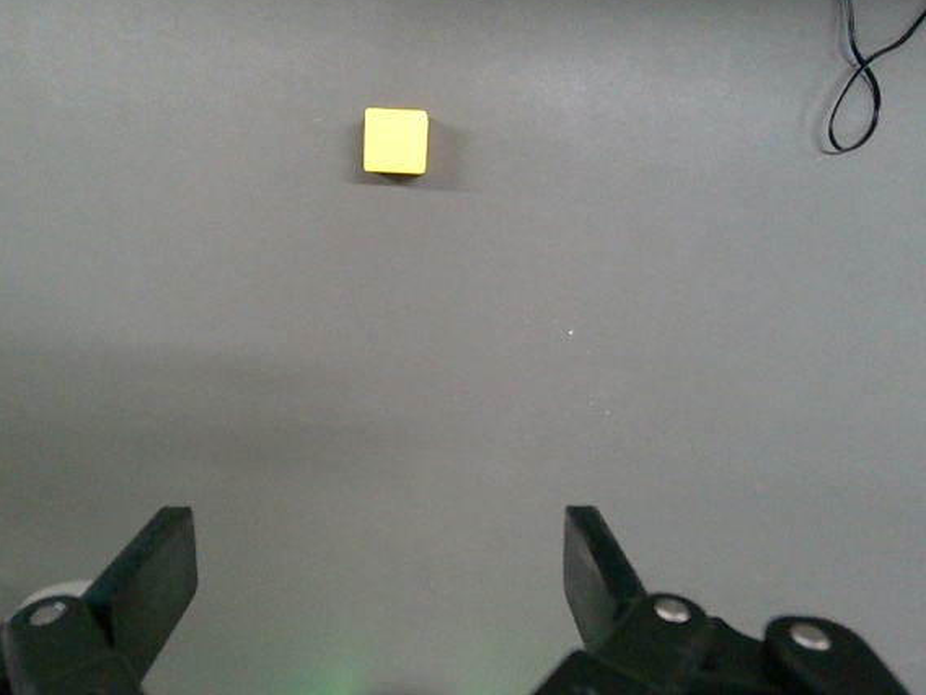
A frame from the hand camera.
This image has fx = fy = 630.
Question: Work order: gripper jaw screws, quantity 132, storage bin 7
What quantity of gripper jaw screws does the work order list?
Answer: 132 screws

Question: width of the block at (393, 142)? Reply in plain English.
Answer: Roughly 5.4 cm.

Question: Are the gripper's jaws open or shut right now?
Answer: Open

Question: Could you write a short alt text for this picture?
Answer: A robot gripper's open black jaws face a small yellow cube on a plain grey surface.

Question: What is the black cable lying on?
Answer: The grey surface

